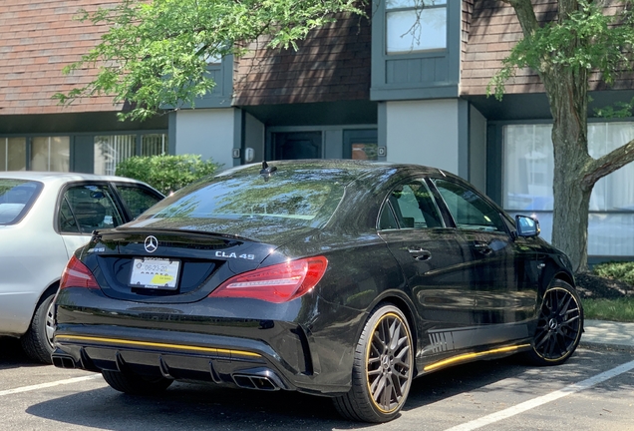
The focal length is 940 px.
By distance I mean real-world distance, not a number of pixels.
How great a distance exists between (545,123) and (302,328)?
12093 millimetres

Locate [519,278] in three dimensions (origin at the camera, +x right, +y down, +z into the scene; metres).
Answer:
(1.52, 0.48, 7.04)

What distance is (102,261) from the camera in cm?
545

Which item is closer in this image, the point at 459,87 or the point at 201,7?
the point at 201,7

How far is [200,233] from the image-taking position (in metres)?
5.16

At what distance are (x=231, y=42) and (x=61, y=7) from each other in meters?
9.29

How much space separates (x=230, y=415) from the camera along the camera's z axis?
223 inches

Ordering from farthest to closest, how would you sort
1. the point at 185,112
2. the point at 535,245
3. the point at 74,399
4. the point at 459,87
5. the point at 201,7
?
the point at 185,112 → the point at 459,87 → the point at 201,7 → the point at 535,245 → the point at 74,399

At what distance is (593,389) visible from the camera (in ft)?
21.9

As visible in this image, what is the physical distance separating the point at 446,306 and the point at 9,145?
17.3 metres

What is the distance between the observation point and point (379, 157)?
1627cm

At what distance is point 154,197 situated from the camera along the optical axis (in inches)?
348

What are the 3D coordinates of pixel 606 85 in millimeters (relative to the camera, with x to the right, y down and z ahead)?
(4507, -2025, 14586)

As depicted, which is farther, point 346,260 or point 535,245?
point 535,245

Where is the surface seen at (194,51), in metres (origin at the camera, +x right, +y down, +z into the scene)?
(-1.49, -2.00, 11.42)

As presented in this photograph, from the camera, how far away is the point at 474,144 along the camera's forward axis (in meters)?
15.9

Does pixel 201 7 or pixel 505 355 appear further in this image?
pixel 201 7

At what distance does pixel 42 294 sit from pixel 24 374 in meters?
0.64

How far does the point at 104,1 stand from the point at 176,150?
355cm

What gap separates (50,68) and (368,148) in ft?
22.4

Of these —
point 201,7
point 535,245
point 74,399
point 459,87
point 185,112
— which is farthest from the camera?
point 185,112

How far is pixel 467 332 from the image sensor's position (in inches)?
249

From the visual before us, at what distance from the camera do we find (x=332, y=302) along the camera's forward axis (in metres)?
5.11
